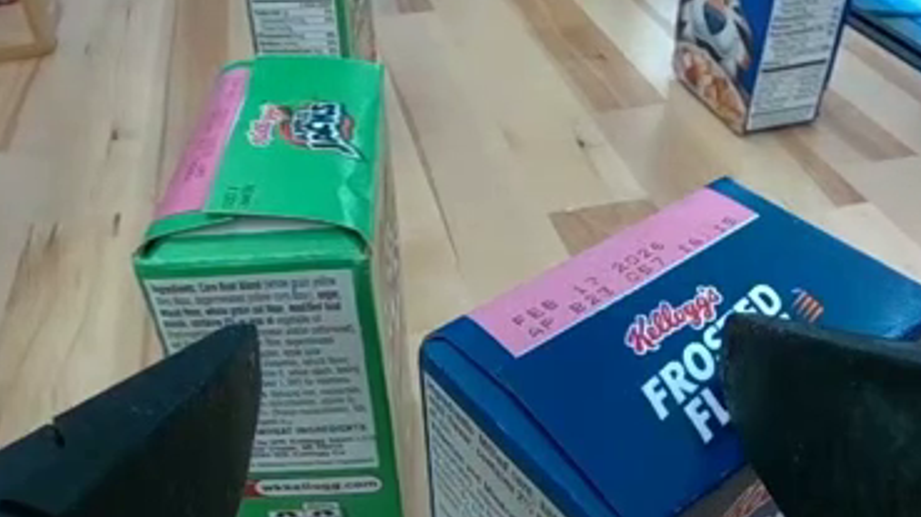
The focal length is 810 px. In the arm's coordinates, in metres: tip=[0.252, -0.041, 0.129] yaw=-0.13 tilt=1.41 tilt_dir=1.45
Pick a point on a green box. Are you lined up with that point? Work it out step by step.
Green box: at (280, 310)
Spot straight below the gripper: (486, 393)
Offset right in the picture ≈ -0.036 m
Offset up in the picture ≈ 0.037 m
Picture right, in the arm's axes = (cos(yaw), sin(yaw)) = (cos(-0.13), sin(-0.13)) = (0.992, -0.130)
Picture up, in the arm's axes = (-sin(yaw), cos(yaw)) = (0.130, 0.992)
Move = offset right × picture right + offset up × picture up = -0.036 × (0.992, -0.130) + 0.037 × (0.130, 0.992) = (-0.031, 0.041) m
New position = tip + move = (0.252, -0.041) + (-0.031, 0.041) = (0.221, 0.000) m
Distance to move = √((-0.031)² + 0.041²) = 0.051 m
Lined up (within 0.02 m)? 0.051 ≥ 0.02, so no
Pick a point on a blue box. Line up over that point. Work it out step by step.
Blue box: at (680, 413)
Spot straight below the gripper: (486, 393)
Offset right in the picture ≈ 0.025 m
Offset up in the picture ≈ -0.006 m
Picture right, in the arm's axes = (cos(yaw), sin(yaw)) = (cos(-0.13), sin(-0.13)) = (0.992, -0.130)
Picture up, in the arm's axes = (-sin(yaw), cos(yaw)) = (0.130, 0.992)
Move = offset right × picture right + offset up × picture up = 0.025 × (0.992, -0.130) + (-0.006) × (0.130, 0.992) = (0.024, -0.009) m
New position = tip + move = (0.252, -0.041) + (0.024, -0.009) = (0.276, -0.050) m
Distance to move = √(0.024² + (-0.009)²) = 0.026 m
Lined up to begin with (within 0.02 m)? 0.026 ≥ 0.02, so no
